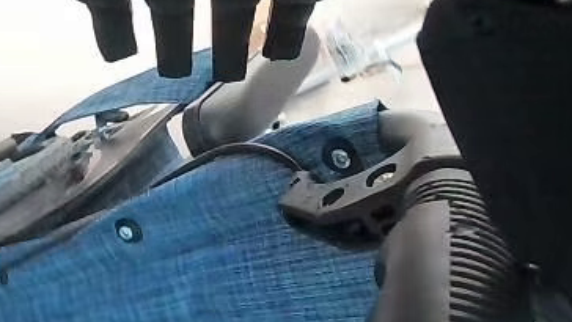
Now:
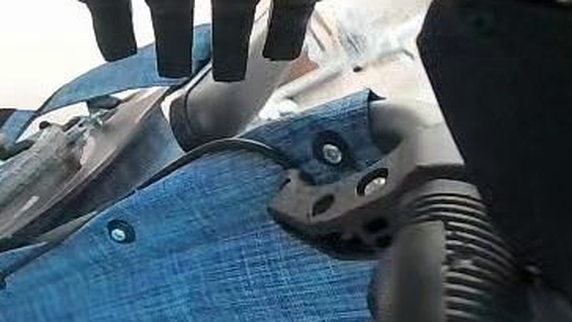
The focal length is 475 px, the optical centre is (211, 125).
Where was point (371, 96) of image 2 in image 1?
moved
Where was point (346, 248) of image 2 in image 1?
on the gripper
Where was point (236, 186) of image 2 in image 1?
moved
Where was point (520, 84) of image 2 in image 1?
on the gripper
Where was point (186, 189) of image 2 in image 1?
moved
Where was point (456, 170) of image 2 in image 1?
on the gripper
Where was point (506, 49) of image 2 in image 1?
on the gripper
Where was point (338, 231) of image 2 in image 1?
on the gripper
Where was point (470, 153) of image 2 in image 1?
on the gripper
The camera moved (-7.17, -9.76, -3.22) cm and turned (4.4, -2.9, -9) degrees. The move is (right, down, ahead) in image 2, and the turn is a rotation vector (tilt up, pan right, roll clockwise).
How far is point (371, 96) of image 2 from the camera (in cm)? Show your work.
In image 1: it moved, so can't triangulate
Depth by eye ≈ 13.0 cm
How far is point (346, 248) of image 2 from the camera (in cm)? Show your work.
In image 1: it moves with the camera, so can't triangulate
Depth by eye ≈ 11.0 cm
